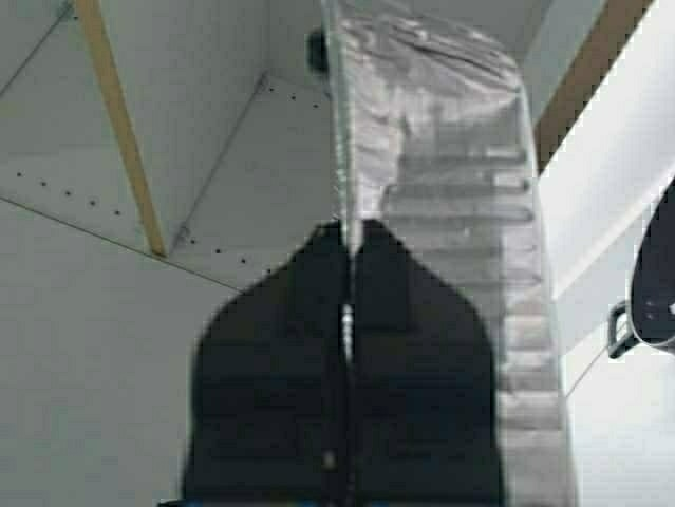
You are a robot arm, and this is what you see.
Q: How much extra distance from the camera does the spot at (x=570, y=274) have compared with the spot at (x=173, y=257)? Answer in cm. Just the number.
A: 36
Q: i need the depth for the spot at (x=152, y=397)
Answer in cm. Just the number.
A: 69
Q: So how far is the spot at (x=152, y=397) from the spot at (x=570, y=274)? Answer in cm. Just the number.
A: 71
